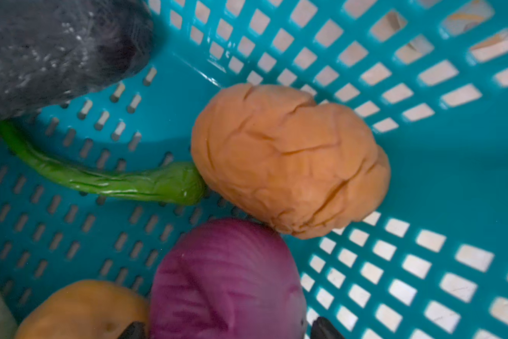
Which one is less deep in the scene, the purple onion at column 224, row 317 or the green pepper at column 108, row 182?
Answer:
purple onion
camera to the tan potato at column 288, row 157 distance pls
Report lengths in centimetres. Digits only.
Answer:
8.7
